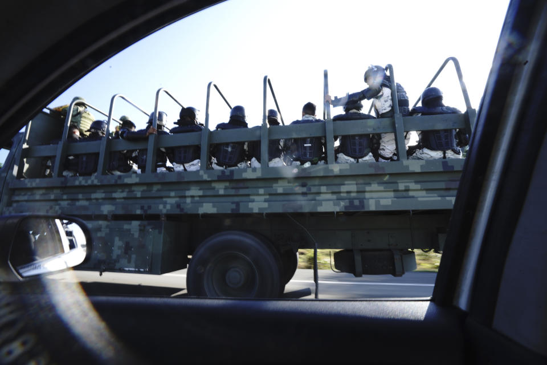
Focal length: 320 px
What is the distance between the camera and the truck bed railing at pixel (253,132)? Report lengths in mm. approx. 3507 mm
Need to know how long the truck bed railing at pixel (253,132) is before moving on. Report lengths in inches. approx. 192.9 in
